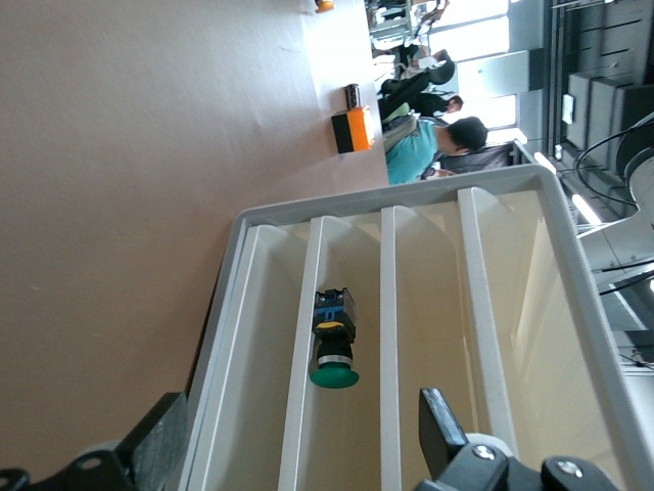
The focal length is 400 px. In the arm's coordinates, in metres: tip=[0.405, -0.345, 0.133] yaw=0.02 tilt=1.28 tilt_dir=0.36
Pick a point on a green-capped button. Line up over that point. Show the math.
Green-capped button: at (333, 343)
Going straight down, the gripper lands at: (58, 392)
Gap right in the picture ≈ 0.150 m
Gap up in the picture ≈ 0.024 m
Picture right, in the arm's axes = (cos(yaw), sin(yaw)) = (cos(0.02), sin(0.02)) = (1.000, 0.020)
Picture up, in the arm's axes = (-sin(yaw), cos(yaw)) = (-0.020, 1.000)
Move = gap right × picture right + gap up × picture up = 0.150 × (1.000, 0.020) + 0.024 × (-0.020, 1.000) = (0.150, 0.027) m
New position = tip + move = (0.405, -0.345) + (0.150, 0.027) = (0.555, -0.318) m
Distance to move = √(0.150² + 0.027²) = 0.152 m
Already lined up (within 0.02 m)? 0.152 ≥ 0.02, so no
